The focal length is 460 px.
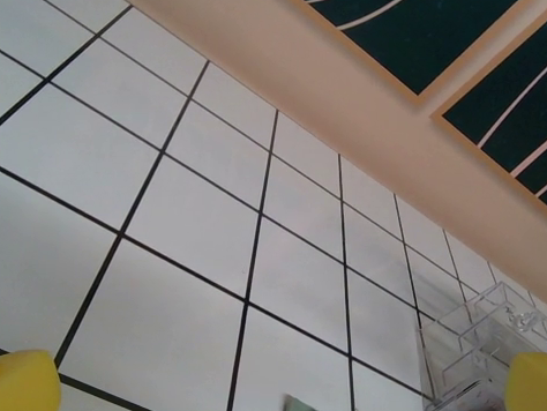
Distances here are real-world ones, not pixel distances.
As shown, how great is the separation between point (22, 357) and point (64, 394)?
0.151 meters

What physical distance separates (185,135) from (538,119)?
1.471 feet

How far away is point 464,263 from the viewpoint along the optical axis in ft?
2.044

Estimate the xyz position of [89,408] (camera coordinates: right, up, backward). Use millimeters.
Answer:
(-89, -97, -218)

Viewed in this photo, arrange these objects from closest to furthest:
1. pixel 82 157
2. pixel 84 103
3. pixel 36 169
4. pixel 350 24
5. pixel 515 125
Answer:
pixel 36 169 → pixel 82 157 → pixel 84 103 → pixel 350 24 → pixel 515 125

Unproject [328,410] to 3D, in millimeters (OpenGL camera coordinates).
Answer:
(37, -140, -310)

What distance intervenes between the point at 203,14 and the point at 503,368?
521 millimetres

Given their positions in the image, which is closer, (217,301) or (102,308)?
(102,308)

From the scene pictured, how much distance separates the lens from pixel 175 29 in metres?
0.520

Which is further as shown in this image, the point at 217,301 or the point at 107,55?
the point at 107,55

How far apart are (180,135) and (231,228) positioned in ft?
0.325

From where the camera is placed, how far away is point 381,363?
0.378m

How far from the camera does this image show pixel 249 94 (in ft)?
1.762

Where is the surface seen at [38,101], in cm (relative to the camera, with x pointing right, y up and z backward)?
(-16.6, 7.4, -32.2)

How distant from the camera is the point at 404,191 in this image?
2.074 ft

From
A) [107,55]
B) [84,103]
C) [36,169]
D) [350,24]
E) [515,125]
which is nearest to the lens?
[36,169]

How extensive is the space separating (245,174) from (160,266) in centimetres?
15.2

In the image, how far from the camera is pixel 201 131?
16.79 inches

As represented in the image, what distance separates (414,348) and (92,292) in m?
0.298

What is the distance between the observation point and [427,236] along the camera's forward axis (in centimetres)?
60.4

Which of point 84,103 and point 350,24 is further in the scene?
point 350,24

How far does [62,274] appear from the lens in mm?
253

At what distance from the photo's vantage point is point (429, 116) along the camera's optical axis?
1.897 feet
